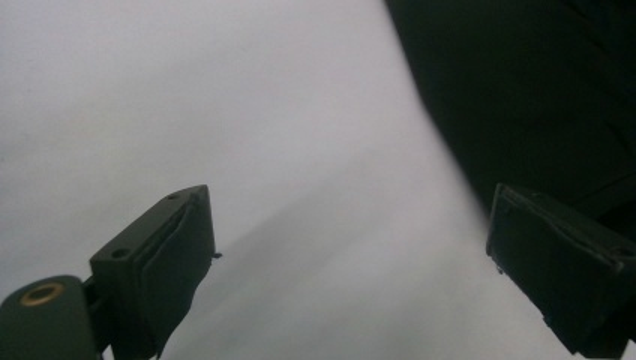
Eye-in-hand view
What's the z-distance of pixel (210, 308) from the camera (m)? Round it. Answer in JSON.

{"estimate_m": 0.12}

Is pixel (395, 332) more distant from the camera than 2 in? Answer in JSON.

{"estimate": true}

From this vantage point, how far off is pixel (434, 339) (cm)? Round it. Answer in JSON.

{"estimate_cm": 13}

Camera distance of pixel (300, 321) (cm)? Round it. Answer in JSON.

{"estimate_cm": 13}

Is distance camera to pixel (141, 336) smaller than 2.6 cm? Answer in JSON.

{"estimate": false}

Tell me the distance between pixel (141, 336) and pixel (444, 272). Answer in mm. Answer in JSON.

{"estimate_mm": 124}

